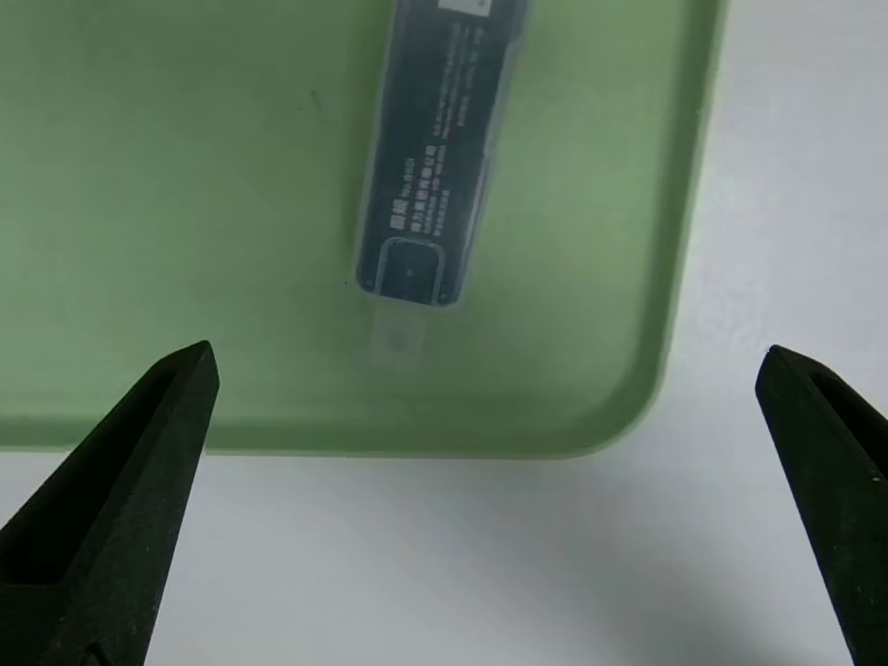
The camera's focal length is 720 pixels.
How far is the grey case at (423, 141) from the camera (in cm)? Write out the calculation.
Actual size ~ 3.2 cm
Opposite edges: (377, 132), (489, 156)
Size in the image = sqrt((489 - 377)**2 + (156 - 132)**2) = 115 px
Distance = focal length * actual size / size in the image = 720 * 3.2 / 115 = 20.0 cm
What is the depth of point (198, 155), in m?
0.215
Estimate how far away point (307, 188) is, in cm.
21.9
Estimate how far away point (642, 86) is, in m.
0.202
